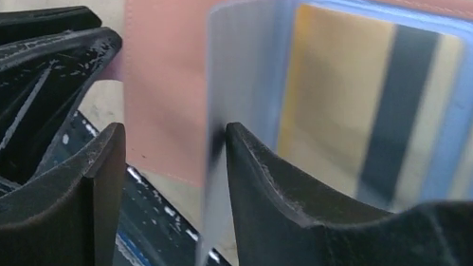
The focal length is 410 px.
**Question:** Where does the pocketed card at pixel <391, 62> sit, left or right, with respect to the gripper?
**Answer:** right

